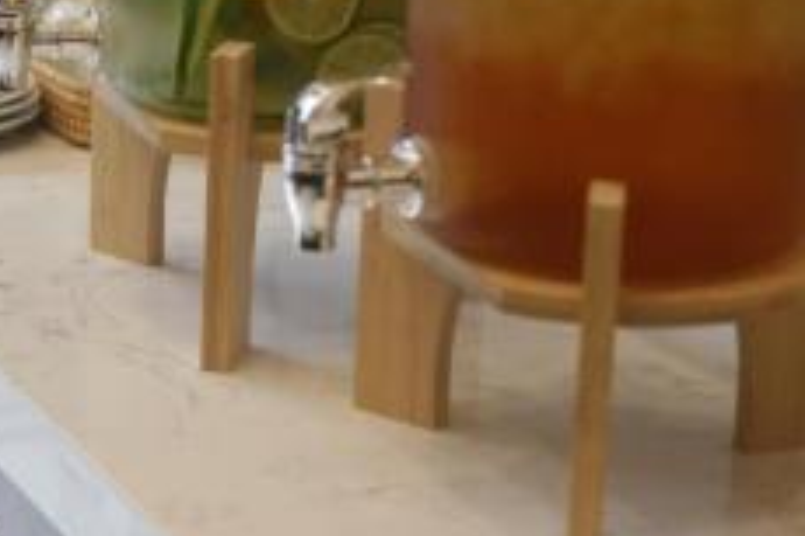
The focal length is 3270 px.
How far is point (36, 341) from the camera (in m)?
1.670
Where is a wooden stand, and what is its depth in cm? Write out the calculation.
Position in the image: (225, 190)
Edges: (211, 54), (222, 369)
Span in pixels = √((222 - 211)² + (369 - 54)²) = 315 px
True span ≈ 15.9 cm
Distance = focal length · true span / span in pixels = 3270 · 15.9 / 315 = 165.1 cm
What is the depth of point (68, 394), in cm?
160.4
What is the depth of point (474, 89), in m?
1.496
